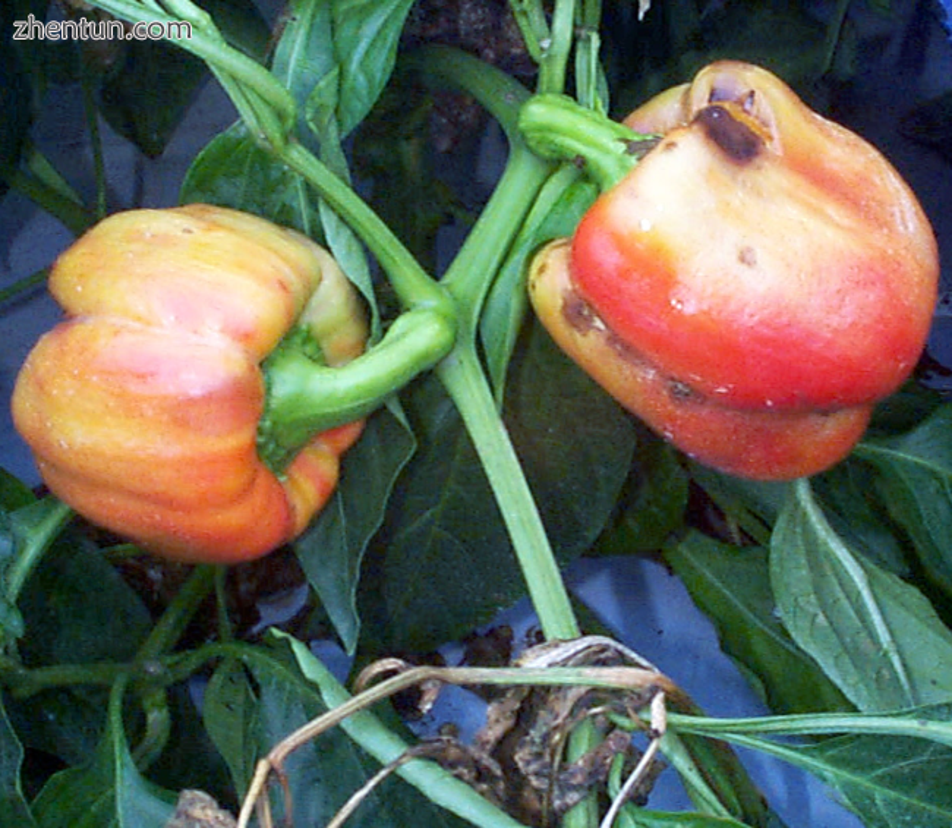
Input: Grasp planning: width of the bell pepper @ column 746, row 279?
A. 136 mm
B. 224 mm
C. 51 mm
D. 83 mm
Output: D
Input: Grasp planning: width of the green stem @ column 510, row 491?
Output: 7 mm
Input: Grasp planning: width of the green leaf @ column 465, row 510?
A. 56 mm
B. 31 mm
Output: A
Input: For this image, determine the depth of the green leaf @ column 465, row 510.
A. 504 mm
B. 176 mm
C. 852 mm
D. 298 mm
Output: A
